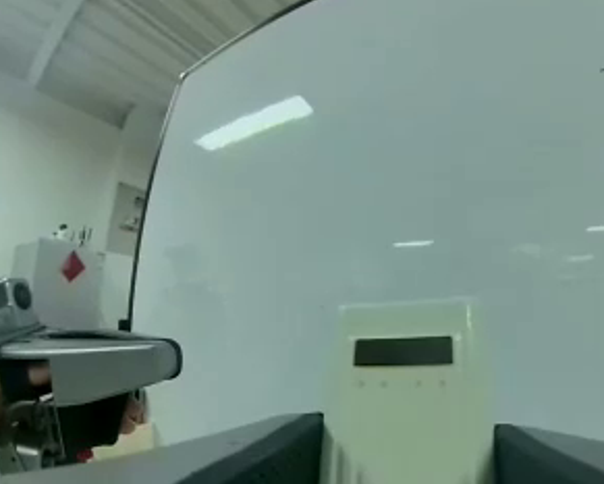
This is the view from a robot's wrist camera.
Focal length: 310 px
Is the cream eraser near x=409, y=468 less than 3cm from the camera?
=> No.
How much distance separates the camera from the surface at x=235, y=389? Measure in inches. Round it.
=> 15
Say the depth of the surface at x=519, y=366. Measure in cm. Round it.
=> 19
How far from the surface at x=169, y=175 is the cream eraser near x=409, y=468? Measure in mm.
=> 661
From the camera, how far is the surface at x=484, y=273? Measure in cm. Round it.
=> 22
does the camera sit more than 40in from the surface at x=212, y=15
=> Yes.
